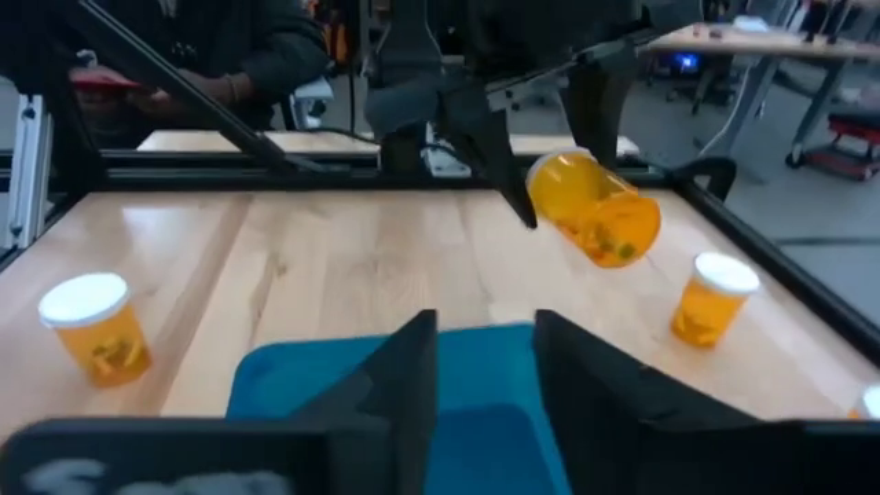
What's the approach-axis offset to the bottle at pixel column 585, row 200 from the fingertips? roughly 115 millimetres
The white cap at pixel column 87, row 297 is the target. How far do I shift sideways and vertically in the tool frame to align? 231 millimetres left and 68 millimetres down
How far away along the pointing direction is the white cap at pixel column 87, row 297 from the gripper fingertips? roughly 149 millimetres
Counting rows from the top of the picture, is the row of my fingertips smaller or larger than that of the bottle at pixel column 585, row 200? larger
